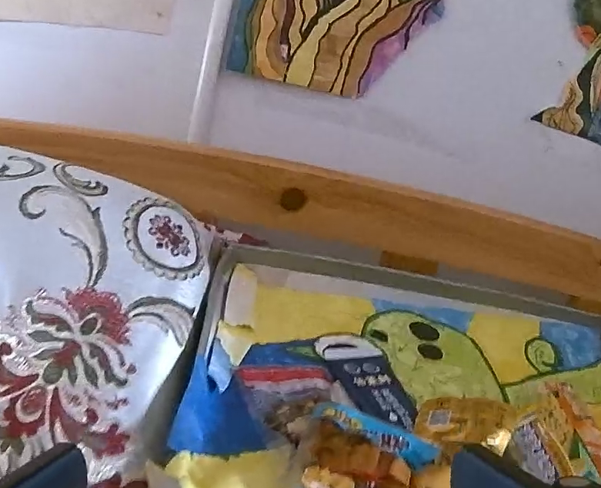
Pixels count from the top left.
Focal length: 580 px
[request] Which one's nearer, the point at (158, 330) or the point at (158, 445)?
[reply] The point at (158, 445)
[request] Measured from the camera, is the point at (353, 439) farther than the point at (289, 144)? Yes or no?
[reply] No
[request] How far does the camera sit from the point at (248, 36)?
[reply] About 0.479 m
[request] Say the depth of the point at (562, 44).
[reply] About 0.487 m
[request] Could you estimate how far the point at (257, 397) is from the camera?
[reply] About 0.323 m
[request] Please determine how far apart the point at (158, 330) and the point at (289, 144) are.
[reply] About 0.252 m
